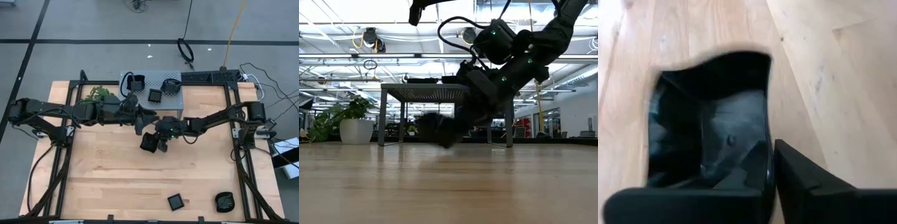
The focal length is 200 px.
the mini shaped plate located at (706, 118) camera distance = 163 mm
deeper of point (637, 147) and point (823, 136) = point (637, 147)
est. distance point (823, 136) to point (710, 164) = 83 mm
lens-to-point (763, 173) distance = 68 mm
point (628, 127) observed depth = 181 mm
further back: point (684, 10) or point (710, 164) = point (684, 10)
